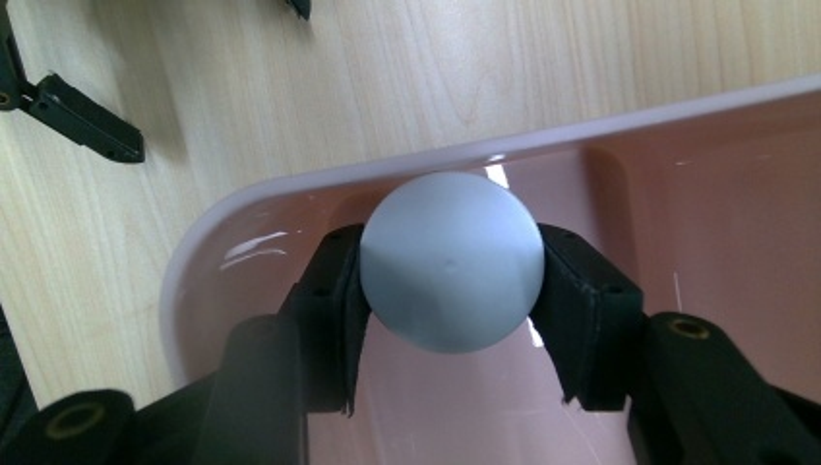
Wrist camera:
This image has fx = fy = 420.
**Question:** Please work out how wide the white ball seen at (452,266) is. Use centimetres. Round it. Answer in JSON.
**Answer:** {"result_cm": 4}

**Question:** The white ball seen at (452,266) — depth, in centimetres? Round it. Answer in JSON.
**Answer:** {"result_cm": 9}

